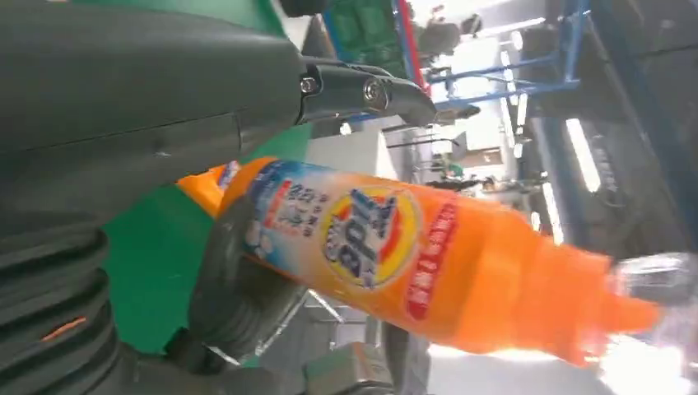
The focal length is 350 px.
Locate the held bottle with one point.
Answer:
[396,263]

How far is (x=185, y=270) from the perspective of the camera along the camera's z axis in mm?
470

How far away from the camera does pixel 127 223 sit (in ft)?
1.318
